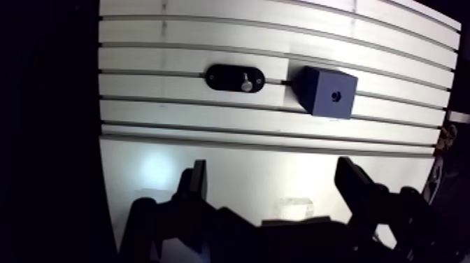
**If the robot picked up the dark blue block at [326, 91], which horizontal direction would it need to carry it to reach the black oval holder at [235, 77]? Return JSON.**
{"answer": "left"}

**Hey, can you tell me if the black oval holder at [235, 77] is narrower than 3 centimetres? Return JSON.**
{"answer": false}

